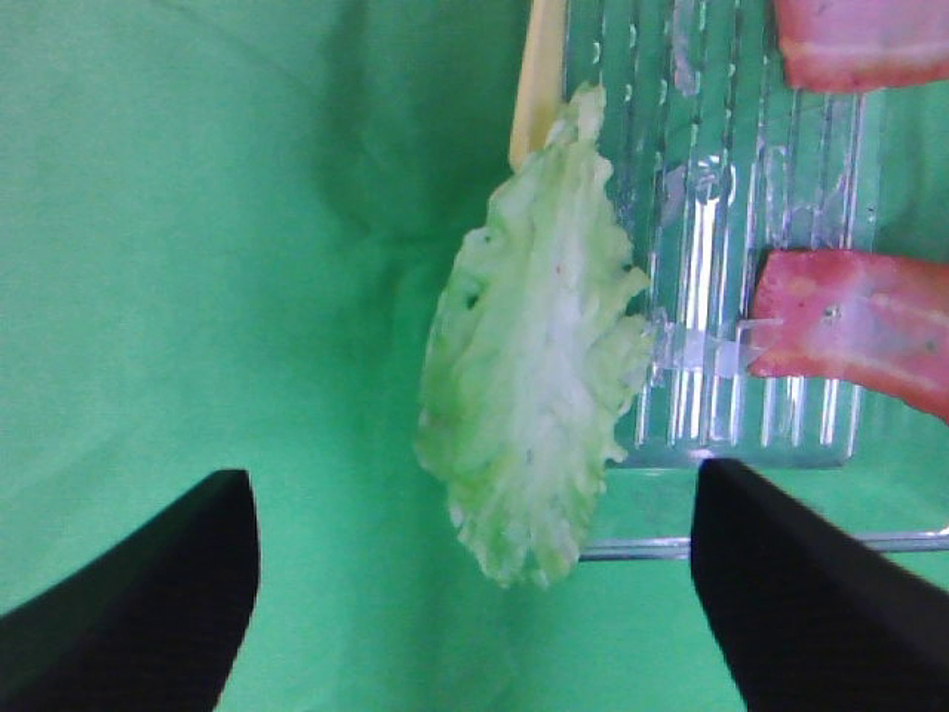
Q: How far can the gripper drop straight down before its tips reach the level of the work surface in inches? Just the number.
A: 4.4
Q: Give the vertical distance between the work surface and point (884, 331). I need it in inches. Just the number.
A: 0.6
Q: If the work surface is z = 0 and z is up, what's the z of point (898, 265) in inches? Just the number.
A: 0.7
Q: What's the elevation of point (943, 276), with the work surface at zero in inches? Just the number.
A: 1.2
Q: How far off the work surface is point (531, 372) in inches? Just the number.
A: 2.4
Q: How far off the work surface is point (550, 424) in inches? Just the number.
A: 2.1
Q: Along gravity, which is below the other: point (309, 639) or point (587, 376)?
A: point (309, 639)
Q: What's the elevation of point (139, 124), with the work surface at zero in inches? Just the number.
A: 0.0
